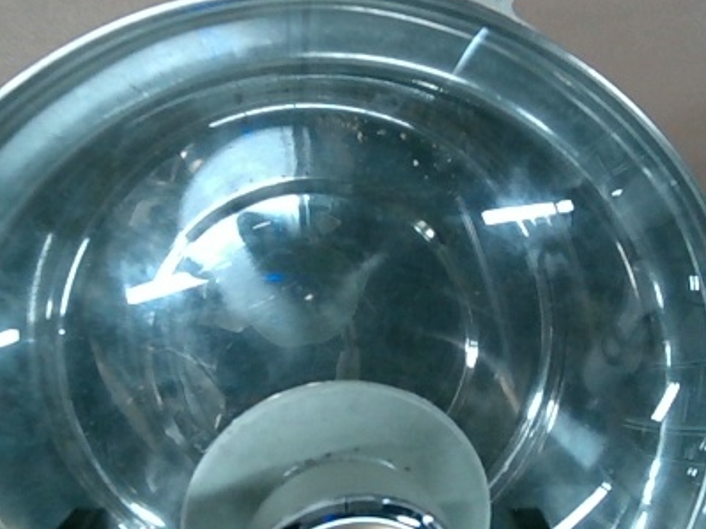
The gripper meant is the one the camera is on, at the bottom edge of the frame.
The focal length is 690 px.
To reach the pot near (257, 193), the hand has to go left.
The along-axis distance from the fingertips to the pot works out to 2.4 in.
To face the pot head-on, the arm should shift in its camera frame up.
